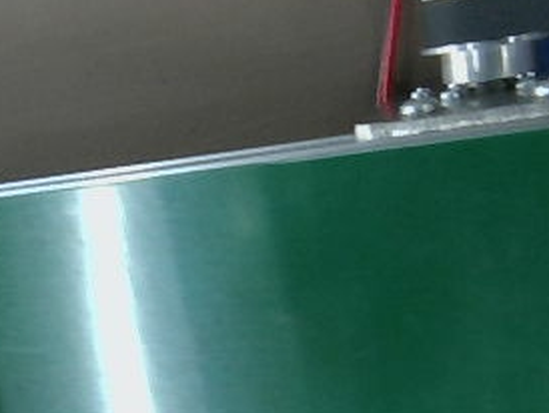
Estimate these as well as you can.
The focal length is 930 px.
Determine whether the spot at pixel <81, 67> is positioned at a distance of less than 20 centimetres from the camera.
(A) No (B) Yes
(A)
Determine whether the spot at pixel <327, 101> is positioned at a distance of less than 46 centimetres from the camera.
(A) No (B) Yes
(B)
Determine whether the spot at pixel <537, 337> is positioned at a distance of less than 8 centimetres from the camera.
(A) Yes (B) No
(B)
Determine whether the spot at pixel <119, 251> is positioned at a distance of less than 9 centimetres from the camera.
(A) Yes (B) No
(B)
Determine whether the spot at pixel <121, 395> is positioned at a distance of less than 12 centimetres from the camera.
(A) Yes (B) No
(B)
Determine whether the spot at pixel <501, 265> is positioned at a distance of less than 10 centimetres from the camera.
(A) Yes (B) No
(B)
